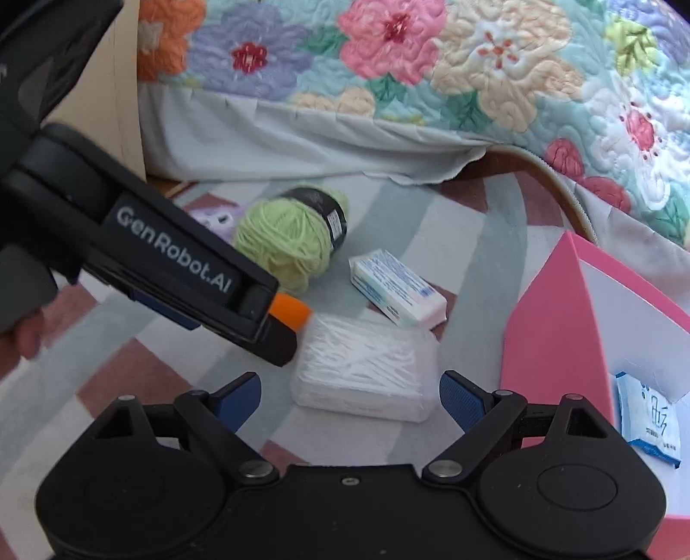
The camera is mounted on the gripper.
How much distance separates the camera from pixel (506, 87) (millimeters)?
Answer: 228 mm
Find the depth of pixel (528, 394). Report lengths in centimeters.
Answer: 17.6 cm
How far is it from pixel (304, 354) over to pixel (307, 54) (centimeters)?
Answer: 36.1 cm
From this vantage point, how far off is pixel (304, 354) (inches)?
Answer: 7.7 in
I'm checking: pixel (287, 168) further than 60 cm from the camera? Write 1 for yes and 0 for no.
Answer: 0
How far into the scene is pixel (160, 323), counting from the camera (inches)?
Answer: 8.8 in
